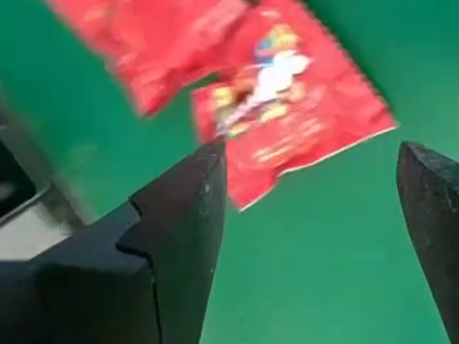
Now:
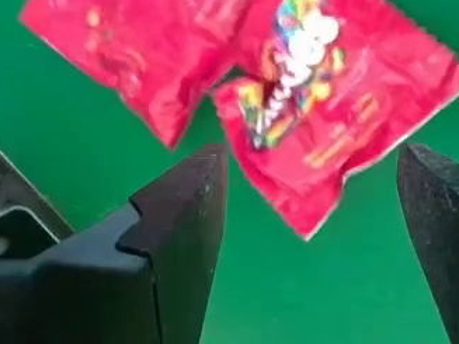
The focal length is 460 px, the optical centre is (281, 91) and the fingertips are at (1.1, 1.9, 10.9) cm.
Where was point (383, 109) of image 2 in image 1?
[324, 131]
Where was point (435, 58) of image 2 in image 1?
[372, 105]
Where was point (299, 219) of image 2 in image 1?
[239, 194]
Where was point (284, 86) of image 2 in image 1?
[251, 98]
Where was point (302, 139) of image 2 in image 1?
[258, 139]
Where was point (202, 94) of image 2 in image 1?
[183, 85]
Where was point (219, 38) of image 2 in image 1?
[207, 46]
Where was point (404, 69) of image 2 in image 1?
[348, 107]
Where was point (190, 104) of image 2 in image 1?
[170, 89]
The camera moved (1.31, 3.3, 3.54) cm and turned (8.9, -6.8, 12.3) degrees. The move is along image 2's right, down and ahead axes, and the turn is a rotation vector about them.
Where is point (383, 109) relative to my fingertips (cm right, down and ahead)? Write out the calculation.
Same point in image 1: (324, 131)
Lens distortion: small
Corrected for the turn = (324, 131) rotated by (-8.9, 6.8, -12.3) degrees = (397, 189)
Shift in y = 189 - 109 = 80 px
Pixels from centre = 189 - 91 = 98 px
Depth = (focal length * move down - pixels from centre * move ahead) / shift = (460 * 3.3 - 98 * 3.54) / 80 = (1518 - 346.92) / 80 = 1171.08 / 80 = 14.6 cm
Right of the camera = (x - centre x) * depth / focal length = (383 - 281) * 14.6 / 460 = 3.2 cm
Down from the camera = (y - centre y) * depth / focal length = (109 - 91) * 14.6 / 460 = 0.6 cm
Offset = (right, down, depth) - fingertips = (3.2, 0.6, 14.6) - (1.1, 1.9, 10.9) = (2.1, -1.3, 3.7) cm
Between the fingers? no
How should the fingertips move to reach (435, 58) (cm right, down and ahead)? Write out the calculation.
Same point in image 1: (372, 105)
Lens distortion: small
Corrected for the turn = (372, 105) rotated by (-8.9, 6.8, -12.3) degrees = (441, 152)
Shift in y = 152 - 58 = 94 px
Pixels from centre = 152 - 91 = 61 px
Depth = (focal length * move down - pixels from centre * move ahead) / shift = (460 * 3.3 - 61 * 3.54) / 94 = (1518 - 215.94) / 94 = 1302.06 / 94 = 13.9 cm
Right of the camera = (x - centre x) * depth / focal length = (435 - 281) * 13.9 / 460 = 4.7 cm
Down from the camera = (y - centre y) * depth / focal length = (58 - 91) * 13.9 / 460 = -1.0 cm
Offset = (right, down, depth) - fingertips = (4.7, -1.0, 13.9) - (1.1, 1.9, 10.9) = (3.6, -2.9, 3.0) cm
Between the fingers? no
